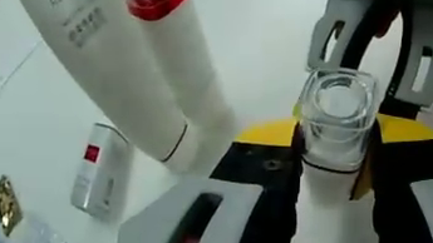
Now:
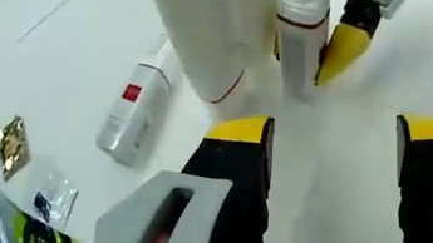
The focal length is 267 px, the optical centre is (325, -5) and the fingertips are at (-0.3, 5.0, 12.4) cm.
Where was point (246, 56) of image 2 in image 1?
[186, 111]
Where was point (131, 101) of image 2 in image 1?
[93, 162]
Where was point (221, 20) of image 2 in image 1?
[149, 87]
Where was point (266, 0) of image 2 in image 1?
[194, 56]
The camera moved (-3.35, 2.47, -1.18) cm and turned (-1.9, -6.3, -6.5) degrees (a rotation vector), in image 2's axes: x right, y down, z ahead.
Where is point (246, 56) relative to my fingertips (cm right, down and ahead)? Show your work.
In image 1: (186, 111)
Lens distortion: too large to triangulate
Estimated depth ≈ 19.2 cm
Right of the camera ≈ -6.0 cm
Down from the camera ≈ 4.6 cm
Offset = (right, down, depth) − fingertips = (-6.0, 4.6, 19.2) − (-0.3, 5.0, 12.4) = (-5.7, -0.4, 6.8) cm
Would closing now pinch that exact spot? no
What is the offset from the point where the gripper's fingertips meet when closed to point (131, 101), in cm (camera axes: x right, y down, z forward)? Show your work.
In image 1: (93, 162)
Lens distortion: too large to triangulate
Estimated depth ≈ 14.7 cm
Right of the camera ≈ -14.4 cm
Down from the camera ≈ 7.9 cm
Offset = (right, down, depth) − fingertips = (-14.4, 7.9, 14.7) − (-0.3, 5.0, 12.4) = (-14.1, 2.9, 2.3) cm
Would closing now pinch that exact spot? no
